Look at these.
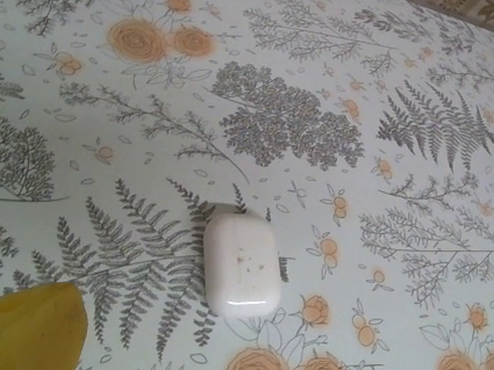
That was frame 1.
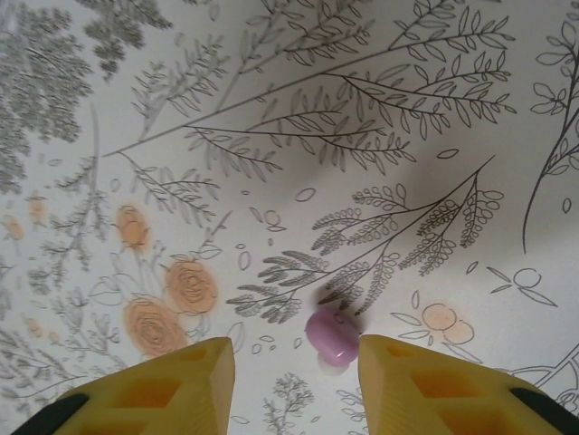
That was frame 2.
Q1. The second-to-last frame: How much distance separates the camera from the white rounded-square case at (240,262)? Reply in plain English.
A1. That's 254 mm.

